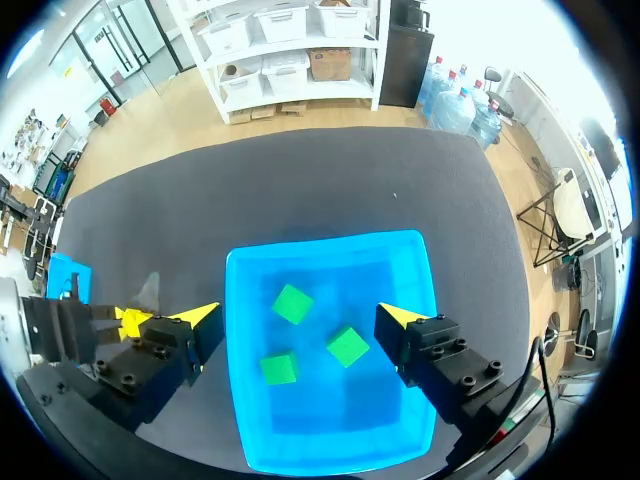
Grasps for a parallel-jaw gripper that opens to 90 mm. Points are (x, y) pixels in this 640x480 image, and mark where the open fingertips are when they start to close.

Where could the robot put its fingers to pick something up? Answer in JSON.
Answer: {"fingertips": [[326, 357], [364, 325]]}

